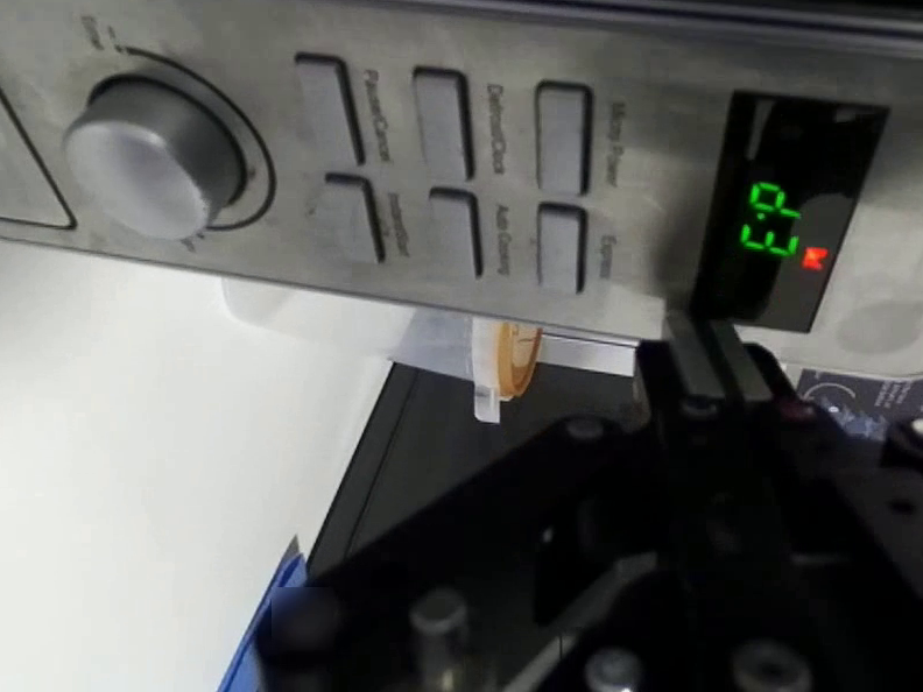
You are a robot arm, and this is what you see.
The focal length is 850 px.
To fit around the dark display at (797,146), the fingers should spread 2.4cm.
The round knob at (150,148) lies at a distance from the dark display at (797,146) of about 11.6cm.
